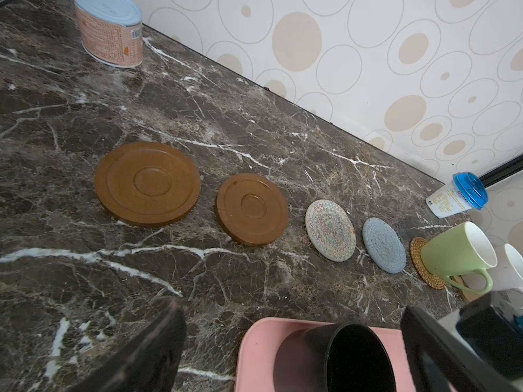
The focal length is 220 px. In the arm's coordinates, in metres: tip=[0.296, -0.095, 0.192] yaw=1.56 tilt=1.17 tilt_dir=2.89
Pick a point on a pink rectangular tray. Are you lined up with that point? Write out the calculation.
Pink rectangular tray: at (264, 336)
Spot straight below the gripper: (206, 348)
Error right in the picture ≈ 0.062 m
Error up in the picture ≈ 0.012 m
Picture right, in the arm's axes = (cos(yaw), sin(yaw)) = (cos(1.56), sin(1.56)) = (0.011, 1.000)
Picture up, in the arm's axes = (-sin(yaw), cos(yaw)) = (-1.000, 0.011)
Move = error right × picture right + error up × picture up = 0.062 × (0.011, 1.000) + 0.012 × (-1.000, 0.011) = (-0.011, 0.062) m
Target = tip + move = (0.296, -0.095) + (-0.011, 0.062) = (0.285, -0.033) m
Length of the move = √((-0.011)² + 0.062²) = 0.063 m
Lined up (within 0.02 m)? 0.063 ≥ 0.02, so no
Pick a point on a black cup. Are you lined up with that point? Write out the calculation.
Black cup: at (334, 357)
Spot straight below the gripper: (206, 348)
Error right in the picture ≈ 0.140 m
Error up in the picture ≈ -0.005 m
Picture right, in the arm's axes = (cos(yaw), sin(yaw)) = (cos(1.56), sin(1.56)) = (0.011, 1.000)
Picture up, in the arm's axes = (-sin(yaw), cos(yaw)) = (-1.000, 0.011)
Move = error right × picture right + error up × picture up = 0.140 × (0.011, 1.000) + (-0.005) × (-1.000, 0.011) = (0.007, 0.140) m
Target = tip + move = (0.296, -0.095) + (0.007, 0.140) = (0.303, 0.045) m
Length of the move = √(0.007² + 0.140²) = 0.140 m
Lined up (within 0.02 m)? 0.140 ≥ 0.02, so no
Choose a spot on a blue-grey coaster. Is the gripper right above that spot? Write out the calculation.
Blue-grey coaster: at (384, 247)
Spot straight below the gripper: (206, 348)
Error right in the picture ≈ 0.298 m
Error up in the picture ≈ 0.163 m
Picture right, in the arm's axes = (cos(yaw), sin(yaw)) = (cos(1.56), sin(1.56)) = (0.011, 1.000)
Picture up, in the arm's axes = (-sin(yaw), cos(yaw)) = (-1.000, 0.011)
Move = error right × picture right + error up × picture up = 0.298 × (0.011, 1.000) + 0.163 × (-1.000, 0.011) = (-0.160, 0.300) m
Target = tip + move = (0.296, -0.095) + (-0.160, 0.300) = (0.136, 0.205) m
Length of the move = √((-0.160)² + 0.300²) = 0.340 m
Lined up (within 0.02 m)? 0.340 ≥ 0.02, so no
